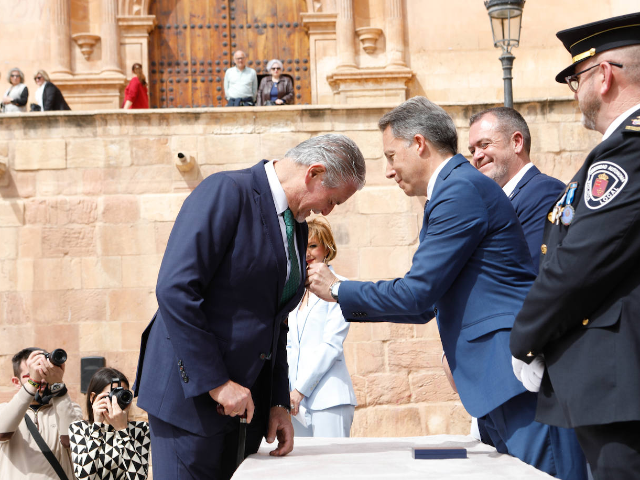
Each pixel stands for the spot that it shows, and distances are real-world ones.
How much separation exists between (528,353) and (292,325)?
295 centimetres

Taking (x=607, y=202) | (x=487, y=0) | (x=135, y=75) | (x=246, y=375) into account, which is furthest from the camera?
(x=135, y=75)

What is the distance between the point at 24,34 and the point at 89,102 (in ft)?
6.19

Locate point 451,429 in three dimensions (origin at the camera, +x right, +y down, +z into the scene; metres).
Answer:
(1.46, 2.12, 8.89)

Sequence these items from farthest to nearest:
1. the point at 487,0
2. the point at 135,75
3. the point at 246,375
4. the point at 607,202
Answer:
1. the point at 135,75
2. the point at 487,0
3. the point at 246,375
4. the point at 607,202

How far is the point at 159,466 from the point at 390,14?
13.7 m

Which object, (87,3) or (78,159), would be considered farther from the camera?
(87,3)

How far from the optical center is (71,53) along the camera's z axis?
1503cm

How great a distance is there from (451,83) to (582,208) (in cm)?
1374

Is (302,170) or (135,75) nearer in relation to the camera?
(302,170)

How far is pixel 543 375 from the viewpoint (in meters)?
2.27

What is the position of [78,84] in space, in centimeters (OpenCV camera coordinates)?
(-450, -291, 1473)

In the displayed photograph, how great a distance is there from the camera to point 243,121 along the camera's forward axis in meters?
9.18

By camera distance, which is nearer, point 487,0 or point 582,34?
point 582,34

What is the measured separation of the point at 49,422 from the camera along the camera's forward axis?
4.84m

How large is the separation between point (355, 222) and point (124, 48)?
826 centimetres

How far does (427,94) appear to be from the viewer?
15452mm

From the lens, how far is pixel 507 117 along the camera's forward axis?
3940mm

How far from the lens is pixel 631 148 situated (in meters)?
2.07

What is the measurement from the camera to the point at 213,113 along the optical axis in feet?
30.0

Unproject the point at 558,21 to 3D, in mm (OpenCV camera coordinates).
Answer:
(4720, -4332, 15793)

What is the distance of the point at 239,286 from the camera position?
9.00 feet

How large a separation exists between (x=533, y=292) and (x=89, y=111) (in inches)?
308
